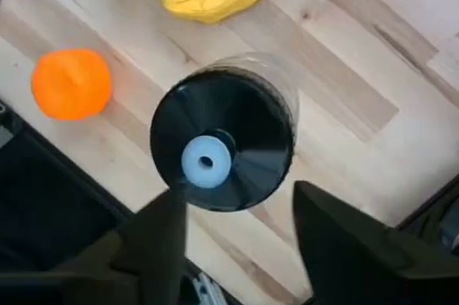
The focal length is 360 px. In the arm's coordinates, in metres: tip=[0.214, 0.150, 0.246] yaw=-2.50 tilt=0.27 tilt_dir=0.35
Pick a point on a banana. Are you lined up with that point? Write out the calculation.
Banana: at (206, 6)
Going straight down, the gripper lands at: (266, 156)
Error right in the picture ≈ -0.077 m
Error up in the picture ≈ 0.074 m
Picture right, in the arm's axes = (cos(yaw), sin(yaw)) = (cos(-2.50), sin(-2.50)) = (-0.801, -0.598)
Picture up, in the arm's axes = (-sin(yaw), cos(yaw)) = (0.598, -0.801)
Move = error right * picture right + error up * picture up = -0.077 * (-0.801, -0.598) + 0.074 * (0.598, -0.801) = (0.106, -0.013) m
Target = tip + move = (0.214, 0.150) + (0.106, -0.013) = (0.320, 0.137) m
Length of the move = sqrt(0.106^2 + (-0.013)^2) = 0.107 m
Lined up (within 0.02 m)? 0.107 >= 0.02, so no
